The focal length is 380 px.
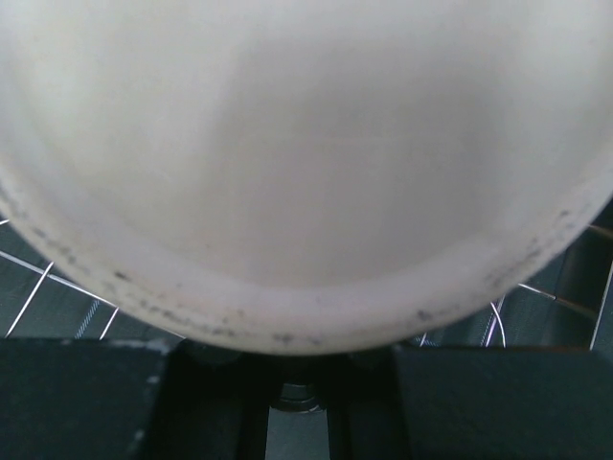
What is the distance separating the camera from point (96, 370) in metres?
0.033

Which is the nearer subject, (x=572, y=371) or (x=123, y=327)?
(x=572, y=371)

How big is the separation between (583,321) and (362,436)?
230 mm

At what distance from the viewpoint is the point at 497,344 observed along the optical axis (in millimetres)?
216

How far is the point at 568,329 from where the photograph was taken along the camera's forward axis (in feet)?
0.716

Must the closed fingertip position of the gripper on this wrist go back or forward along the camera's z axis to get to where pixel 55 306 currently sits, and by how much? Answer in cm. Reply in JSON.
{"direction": "forward", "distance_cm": 7.1}

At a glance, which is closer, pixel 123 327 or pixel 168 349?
pixel 168 349

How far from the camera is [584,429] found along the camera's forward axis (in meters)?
0.030

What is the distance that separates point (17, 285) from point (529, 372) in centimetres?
27.1

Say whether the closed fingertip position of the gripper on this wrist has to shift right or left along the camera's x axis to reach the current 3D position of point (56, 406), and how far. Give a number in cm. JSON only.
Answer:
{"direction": "left", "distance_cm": 1.8}

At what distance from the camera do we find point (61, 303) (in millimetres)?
220

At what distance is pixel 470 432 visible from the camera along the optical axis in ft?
0.098

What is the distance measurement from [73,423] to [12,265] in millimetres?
251

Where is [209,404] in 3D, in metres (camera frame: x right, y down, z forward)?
(-0.010, 0.019, 0.039)

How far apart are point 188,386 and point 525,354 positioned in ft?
0.101

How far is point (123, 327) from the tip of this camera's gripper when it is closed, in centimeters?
13.2

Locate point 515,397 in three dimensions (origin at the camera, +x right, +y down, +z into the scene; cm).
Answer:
(1.8, 1.4, 3.2)

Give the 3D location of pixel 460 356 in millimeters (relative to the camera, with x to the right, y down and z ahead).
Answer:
(14, 12, 34)

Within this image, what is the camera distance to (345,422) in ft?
0.197

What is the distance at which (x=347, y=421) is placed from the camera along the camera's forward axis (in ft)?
0.194

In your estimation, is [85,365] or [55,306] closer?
[85,365]

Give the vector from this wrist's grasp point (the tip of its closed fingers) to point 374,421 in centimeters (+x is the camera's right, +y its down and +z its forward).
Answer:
(1.0, 0.4, -10.6)

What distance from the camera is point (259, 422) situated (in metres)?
0.063
